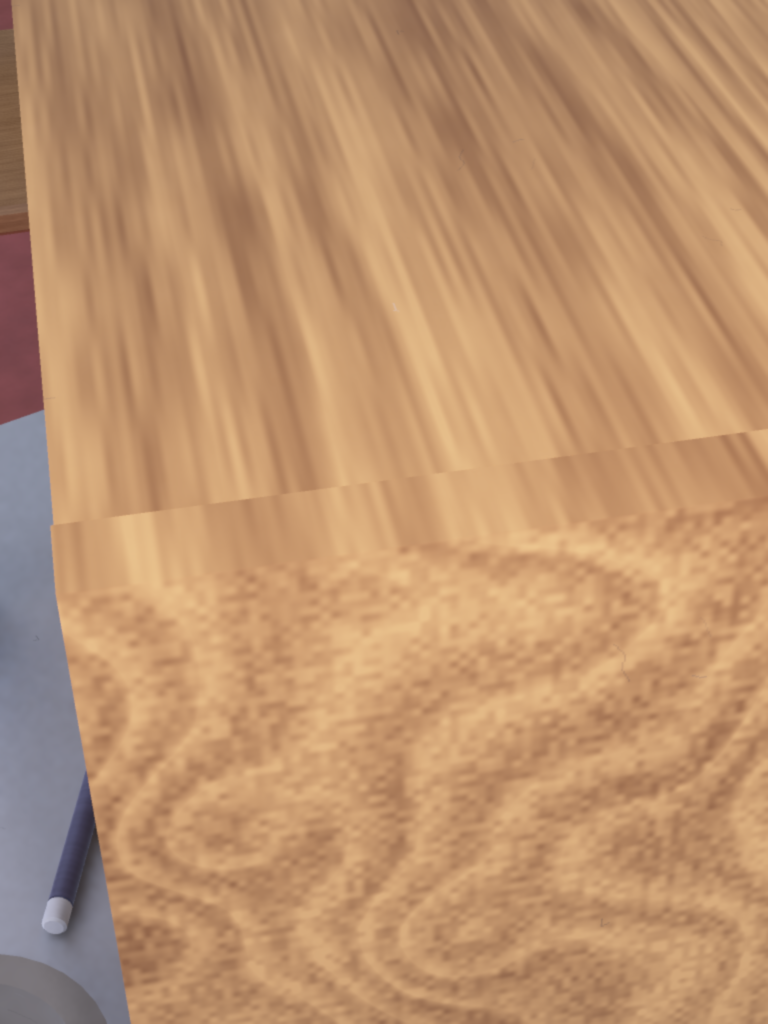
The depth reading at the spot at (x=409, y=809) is 0.33 m.
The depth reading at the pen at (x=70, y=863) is 0.69 m.
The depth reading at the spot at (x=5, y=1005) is 0.64 m.
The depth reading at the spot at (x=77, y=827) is 0.71 m.
